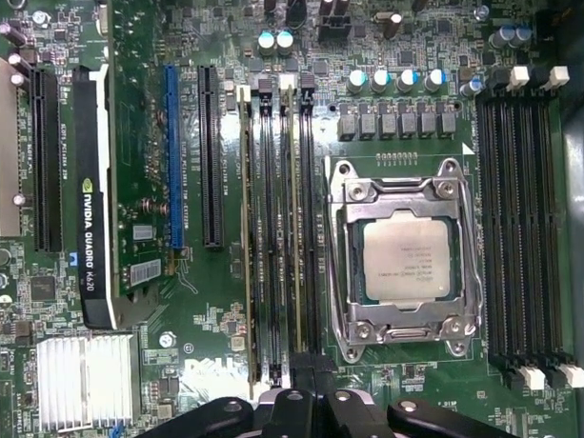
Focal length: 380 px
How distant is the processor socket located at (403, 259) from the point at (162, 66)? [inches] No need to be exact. ~6 inches.
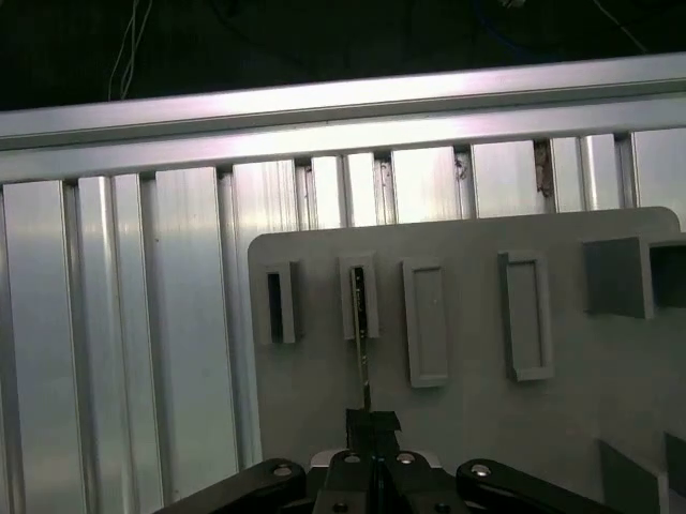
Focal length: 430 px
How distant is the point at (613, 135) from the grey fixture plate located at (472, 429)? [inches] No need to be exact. ~6 inches.
